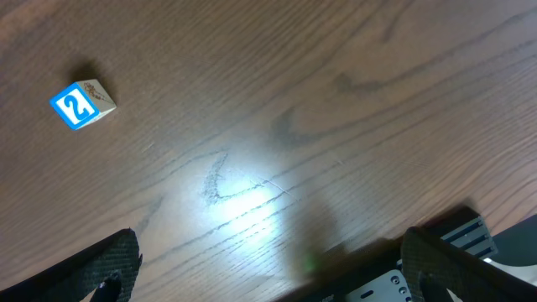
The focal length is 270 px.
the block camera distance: 21.8cm.
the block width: 4.0cm.
